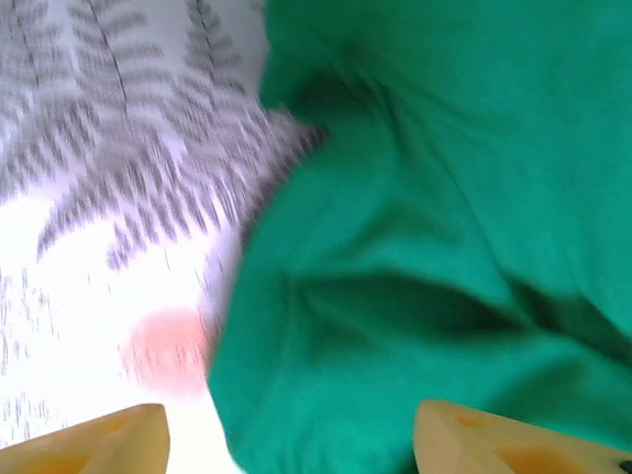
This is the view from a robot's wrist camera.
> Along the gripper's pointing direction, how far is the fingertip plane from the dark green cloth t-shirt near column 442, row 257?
The gripper's remaining advance to be level with the dark green cloth t-shirt near column 442, row 257 is 77 mm.
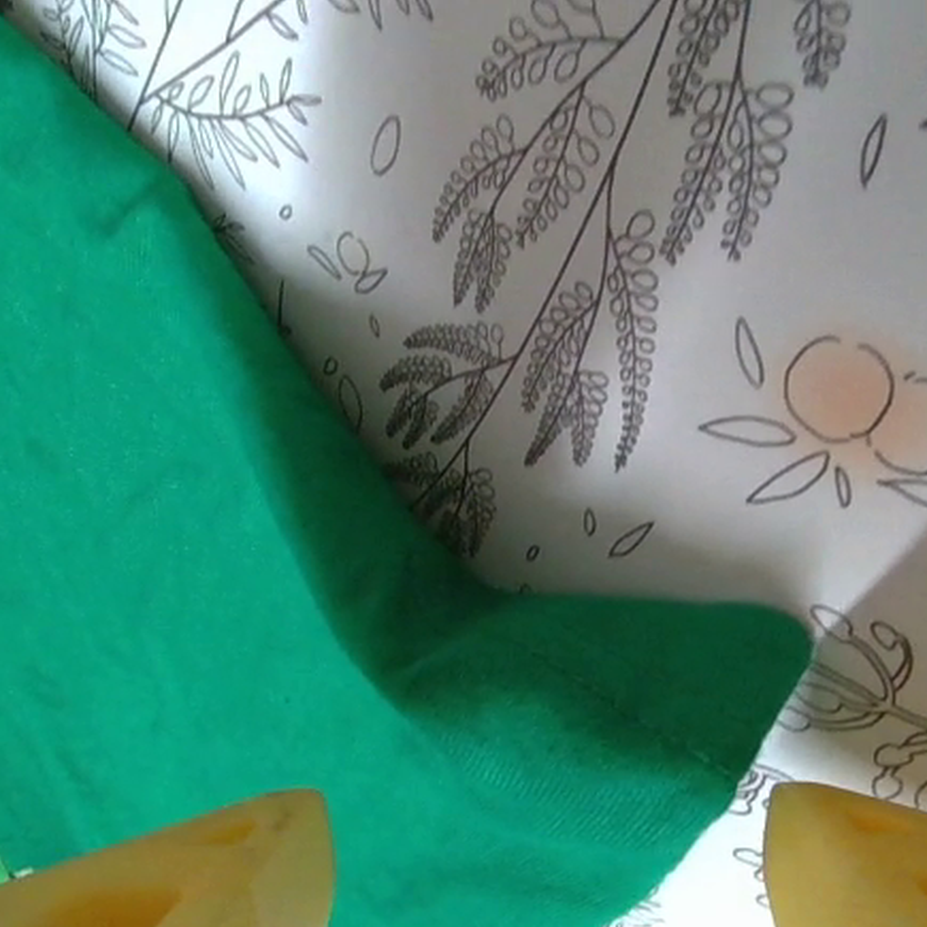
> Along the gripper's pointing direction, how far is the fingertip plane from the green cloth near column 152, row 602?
The gripper's remaining advance to be level with the green cloth near column 152, row 602 is 106 mm.
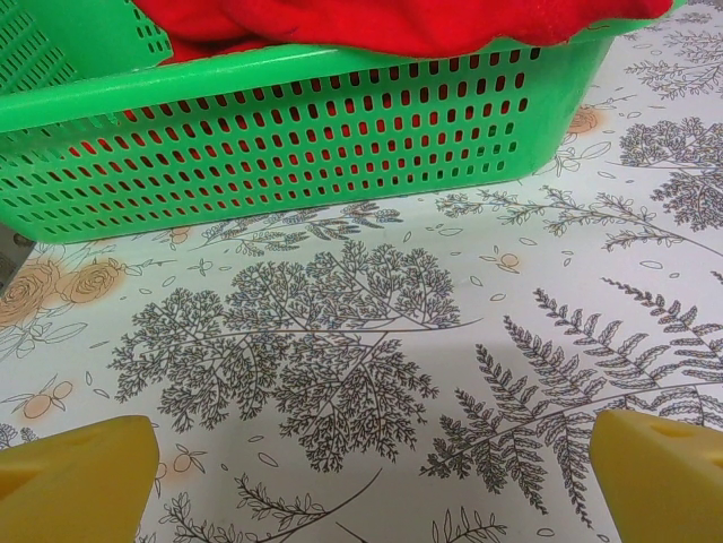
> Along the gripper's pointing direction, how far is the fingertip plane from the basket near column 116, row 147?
The gripper's remaining advance to be level with the basket near column 116, row 147 is 114 mm.
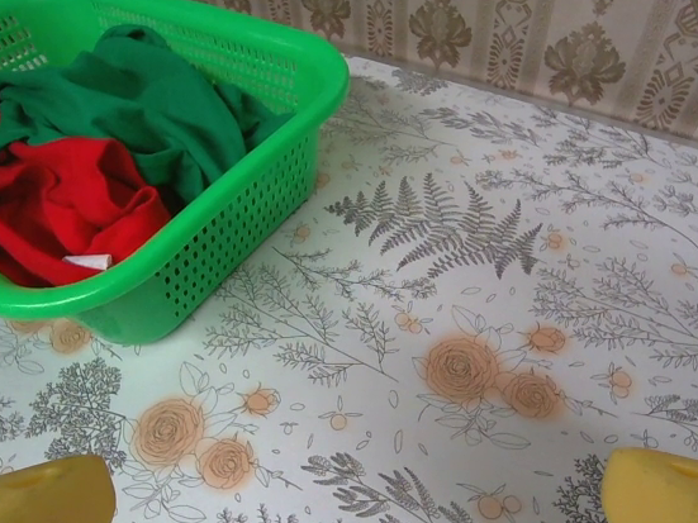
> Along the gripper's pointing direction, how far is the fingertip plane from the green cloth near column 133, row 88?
The gripper's remaining advance to be level with the green cloth near column 133, row 88 is 335 mm.
